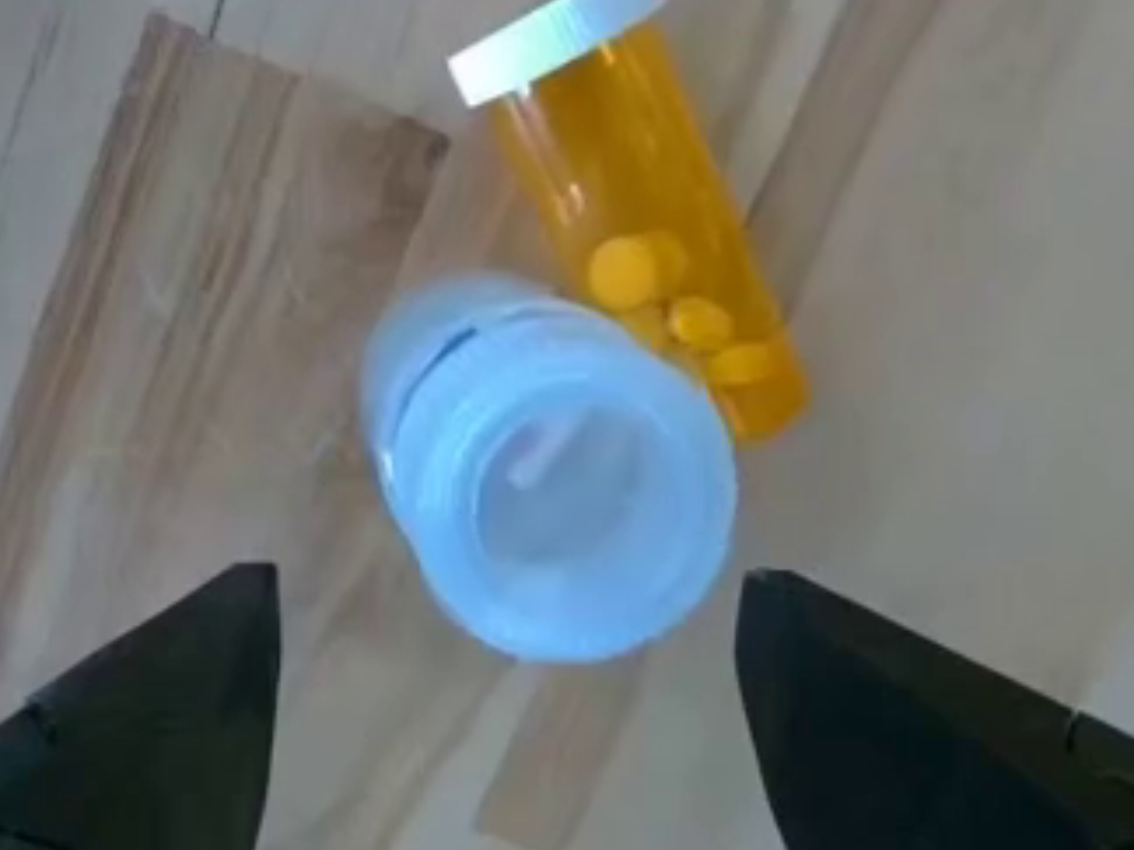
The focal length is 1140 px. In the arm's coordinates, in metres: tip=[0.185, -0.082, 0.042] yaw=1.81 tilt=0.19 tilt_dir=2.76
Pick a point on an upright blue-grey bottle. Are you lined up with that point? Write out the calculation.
Upright blue-grey bottle: pixel (551, 470)
Going straight down, the gripper lands at: (533, 623)
Offset right in the image ≈ 0.003 m
Offset up in the image ≈ 0.015 m
Image right, in the arm's axes = (cos(yaw), sin(yaw)) = (cos(1.81), sin(1.81)) = (-0.237, 0.972)
Image up, in the arm's axes = (-sin(yaw), cos(yaw)) = (-0.972, -0.237)
Move = offset right · image right + offset up · image up = 0.003 · (-0.237, 0.972) + 0.015 · (-0.972, -0.237) = (-0.015, -0.001) m
Goal = tip + move = (0.185, -0.082) + (-0.015, -0.001) = (0.170, -0.083) m
Distance to move = √((-0.015)² + (-0.001)²) = 0.015 m
Lined up (within 0.02 m)? 0.015 < 0.02, so yes
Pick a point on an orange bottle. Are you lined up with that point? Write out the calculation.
Orange bottle: pixel (649, 204)
Going straight down, the gripper lands at: (533, 623)
Offset right in the image ≈ 0.023 m
Offset up in the image ≈ 0.040 m
Image right, in the arm's axes = (cos(yaw), sin(yaw)) = (cos(1.81), sin(1.81)) = (-0.237, 0.972)
Image up, in the arm's axes = (-sin(yaw), cos(yaw)) = (-0.972, -0.237)
Move = offset right · image right + offset up · image up = 0.023 · (-0.237, 0.972) + 0.040 · (-0.972, -0.237) = (-0.044, 0.013) m
Goal = tip + move = (0.185, -0.082) + (-0.044, 0.013) = (0.141, -0.069) m
Distance to move = √((-0.044)² + 0.013²) = 0.046 m
Lined up (within 0.02 m)? 0.046 ≥ 0.02, so no
